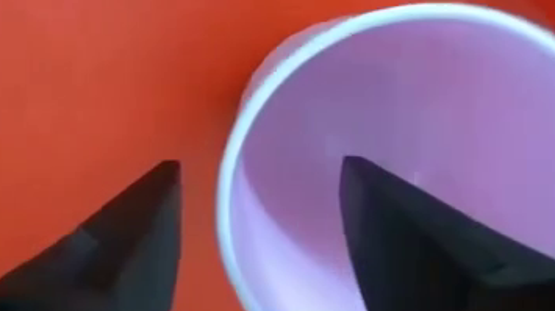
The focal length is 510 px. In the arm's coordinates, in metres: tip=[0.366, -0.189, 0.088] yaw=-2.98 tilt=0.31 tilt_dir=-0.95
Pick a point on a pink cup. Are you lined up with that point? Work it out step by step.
Pink cup: at (540, 166)
Where the gripper would land: (271, 123)
Error right in the picture ≈ 0.067 m
Error up in the picture ≈ -0.002 m
Picture right, in the arm's axes = (cos(yaw), sin(yaw)) = (cos(-2.98), sin(-2.98)) = (-0.987, -0.161)
Picture up, in the arm's axes = (-sin(yaw), cos(yaw)) = (0.161, -0.987)
Move = error right × picture right + error up × picture up = 0.067 × (-0.987, -0.161) + (-0.002) × (0.161, -0.987) = (-0.066, -0.009) m
New position = tip + move = (0.366, -0.189) + (-0.066, -0.009) = (0.300, -0.198) m
Distance to move = √((-0.066)² + (-0.009)²) = 0.067 m
Lined up (within 0.02 m)? 0.067 ≥ 0.02, so no
